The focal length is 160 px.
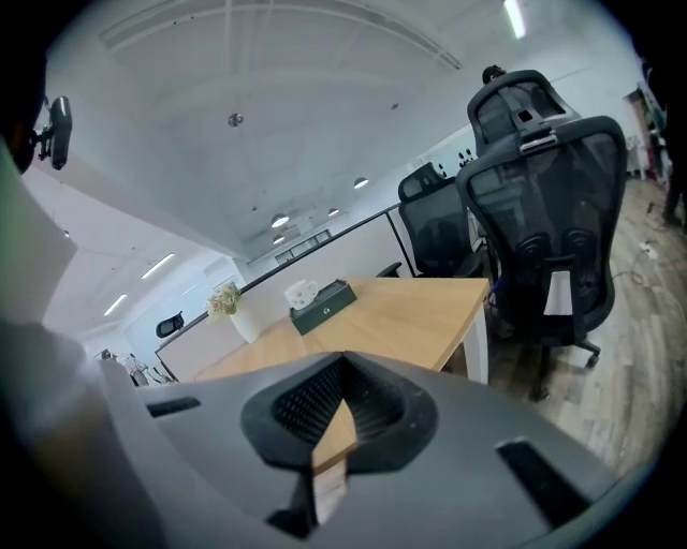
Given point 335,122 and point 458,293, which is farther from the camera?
point 335,122

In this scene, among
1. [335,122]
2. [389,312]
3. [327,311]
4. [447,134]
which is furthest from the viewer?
[447,134]

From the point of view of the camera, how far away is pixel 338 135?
11.039 feet

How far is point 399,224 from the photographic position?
1237mm

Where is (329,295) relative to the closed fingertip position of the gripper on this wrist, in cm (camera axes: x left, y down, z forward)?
(4.4, 3.9, 48.0)

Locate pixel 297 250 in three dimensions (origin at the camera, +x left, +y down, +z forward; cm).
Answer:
(195.9, -88.0, 685.6)

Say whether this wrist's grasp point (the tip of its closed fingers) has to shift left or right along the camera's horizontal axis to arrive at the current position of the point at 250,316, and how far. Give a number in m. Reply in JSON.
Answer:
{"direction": "left", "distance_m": 0.478}

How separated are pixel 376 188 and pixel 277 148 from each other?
401.7 cm

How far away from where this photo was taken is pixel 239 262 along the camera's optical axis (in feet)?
15.796

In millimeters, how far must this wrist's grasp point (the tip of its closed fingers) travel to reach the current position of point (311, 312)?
461

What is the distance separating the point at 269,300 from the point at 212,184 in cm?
358.1

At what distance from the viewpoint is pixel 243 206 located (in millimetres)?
4017

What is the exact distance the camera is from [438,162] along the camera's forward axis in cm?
455.0

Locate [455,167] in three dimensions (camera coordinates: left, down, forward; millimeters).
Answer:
(-3784, -3455, 4226)

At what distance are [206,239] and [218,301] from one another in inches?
102.37

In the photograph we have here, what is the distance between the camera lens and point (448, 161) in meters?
4.276

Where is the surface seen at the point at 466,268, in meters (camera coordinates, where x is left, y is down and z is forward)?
(-0.525, -0.008, 0.589)

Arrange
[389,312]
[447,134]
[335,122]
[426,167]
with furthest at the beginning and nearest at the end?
[447,134]
[335,122]
[426,167]
[389,312]

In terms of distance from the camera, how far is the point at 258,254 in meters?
5.787

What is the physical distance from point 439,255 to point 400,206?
0.470 metres

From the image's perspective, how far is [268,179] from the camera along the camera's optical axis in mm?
3675

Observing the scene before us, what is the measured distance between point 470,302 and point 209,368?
114.6cm

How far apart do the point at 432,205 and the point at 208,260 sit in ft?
18.000

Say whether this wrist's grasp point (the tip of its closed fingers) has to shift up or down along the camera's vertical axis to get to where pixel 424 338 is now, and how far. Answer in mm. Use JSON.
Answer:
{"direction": "down", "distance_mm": 73}

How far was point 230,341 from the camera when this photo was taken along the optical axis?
2.418ft

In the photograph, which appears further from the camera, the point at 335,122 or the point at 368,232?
the point at 335,122

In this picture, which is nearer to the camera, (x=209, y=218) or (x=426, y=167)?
(x=426, y=167)
